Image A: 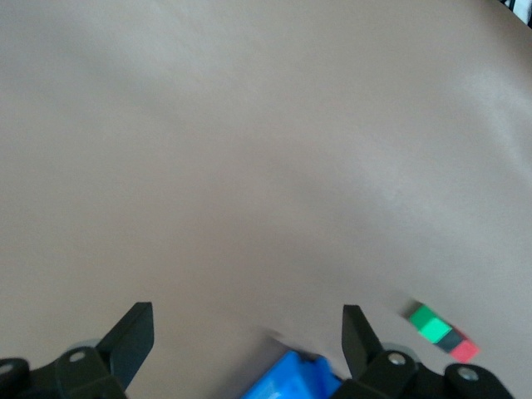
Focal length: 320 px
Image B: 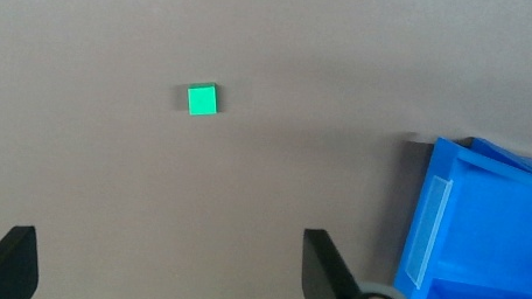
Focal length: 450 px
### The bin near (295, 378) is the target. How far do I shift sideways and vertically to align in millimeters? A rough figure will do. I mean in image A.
right 49, down 217

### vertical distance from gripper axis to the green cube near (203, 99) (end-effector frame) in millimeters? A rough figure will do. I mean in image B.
up 7

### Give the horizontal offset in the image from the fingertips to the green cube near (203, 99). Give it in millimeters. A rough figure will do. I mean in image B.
right 15

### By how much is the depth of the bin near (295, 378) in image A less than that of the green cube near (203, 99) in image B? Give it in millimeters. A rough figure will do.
131

